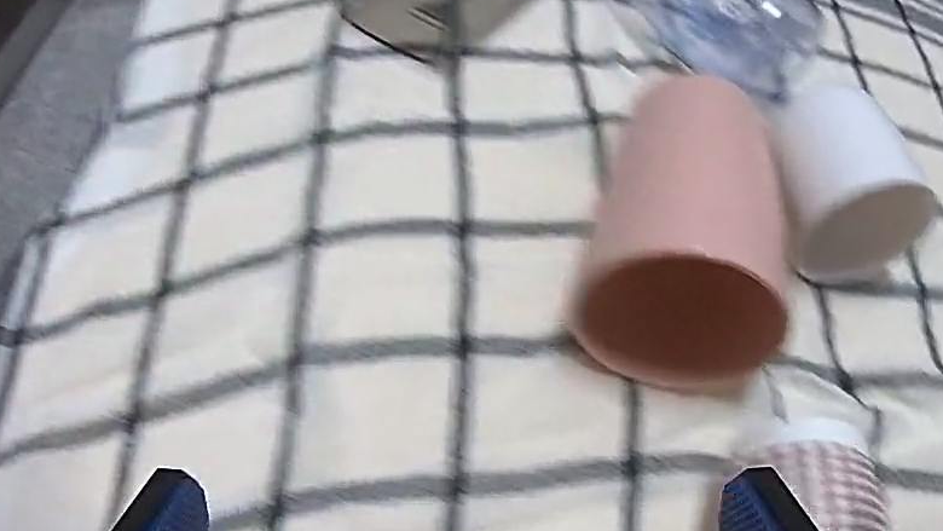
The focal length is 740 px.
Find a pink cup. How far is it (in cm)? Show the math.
Pixel: (655, 290)
Endpoints: (598, 209), (785, 256)
Span in the image = √((785 − 598)² + (256 − 209)²) = 193 px
Real span ≈ 6.4 cm
Distance = focal length × real span / span in the image = 740 × 6.4 / 193 = 24.5 cm
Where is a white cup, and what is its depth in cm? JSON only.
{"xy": [857, 192], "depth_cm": 25.2}
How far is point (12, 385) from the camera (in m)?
0.238
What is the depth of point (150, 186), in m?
0.293
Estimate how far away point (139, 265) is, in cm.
27.2
